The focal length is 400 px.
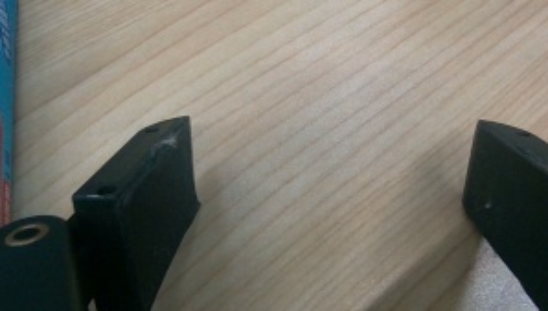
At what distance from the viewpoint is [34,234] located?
6.4 centimetres

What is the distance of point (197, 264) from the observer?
9.8 centimetres

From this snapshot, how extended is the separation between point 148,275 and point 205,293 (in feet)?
0.09

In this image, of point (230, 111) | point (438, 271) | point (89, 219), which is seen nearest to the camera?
point (89, 219)

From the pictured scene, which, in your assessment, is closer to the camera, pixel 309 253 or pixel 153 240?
pixel 153 240

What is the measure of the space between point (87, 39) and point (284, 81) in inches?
2.59

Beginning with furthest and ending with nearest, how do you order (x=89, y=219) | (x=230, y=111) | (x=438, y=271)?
(x=230, y=111) > (x=438, y=271) > (x=89, y=219)

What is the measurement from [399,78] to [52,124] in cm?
10.2

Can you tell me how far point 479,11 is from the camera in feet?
0.42

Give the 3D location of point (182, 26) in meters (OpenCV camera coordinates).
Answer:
(-0.030, -0.042, 0.130)

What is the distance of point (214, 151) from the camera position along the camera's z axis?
11.1cm

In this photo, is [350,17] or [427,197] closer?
[427,197]

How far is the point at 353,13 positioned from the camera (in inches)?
5.12

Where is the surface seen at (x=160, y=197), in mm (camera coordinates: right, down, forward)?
(-21, 8, 76)

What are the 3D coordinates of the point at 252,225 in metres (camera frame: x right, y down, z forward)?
(-0.005, 0.017, 0.102)

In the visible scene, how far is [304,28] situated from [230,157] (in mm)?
50

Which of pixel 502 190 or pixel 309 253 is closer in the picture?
pixel 502 190

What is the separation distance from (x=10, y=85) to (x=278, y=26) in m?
0.08

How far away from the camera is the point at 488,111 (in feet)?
0.37

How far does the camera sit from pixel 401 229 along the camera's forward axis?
0.327 ft

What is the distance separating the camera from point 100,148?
0.11m

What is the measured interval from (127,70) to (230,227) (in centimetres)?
6.0

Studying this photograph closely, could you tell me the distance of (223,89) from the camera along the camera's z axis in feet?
0.39
